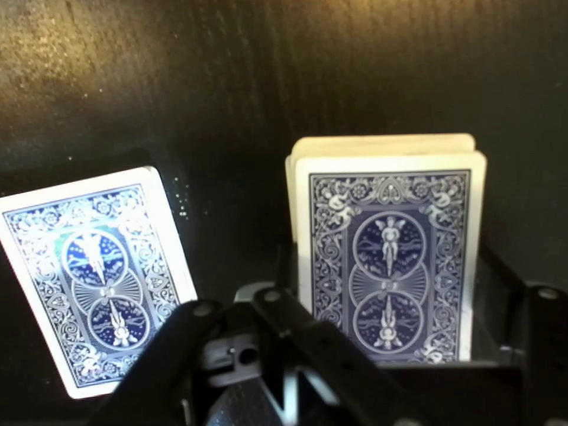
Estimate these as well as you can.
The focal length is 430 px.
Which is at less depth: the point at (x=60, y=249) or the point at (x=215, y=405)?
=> the point at (x=215, y=405)
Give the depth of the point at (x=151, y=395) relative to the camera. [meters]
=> approximately 0.086 m
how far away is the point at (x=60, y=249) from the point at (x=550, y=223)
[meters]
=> approximately 0.188 m
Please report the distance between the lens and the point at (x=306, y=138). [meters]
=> approximately 0.157 m
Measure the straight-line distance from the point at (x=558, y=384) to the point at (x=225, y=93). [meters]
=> approximately 0.128 m
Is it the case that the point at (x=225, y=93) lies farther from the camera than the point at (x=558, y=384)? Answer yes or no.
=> yes
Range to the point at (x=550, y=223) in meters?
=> approximately 0.161 m
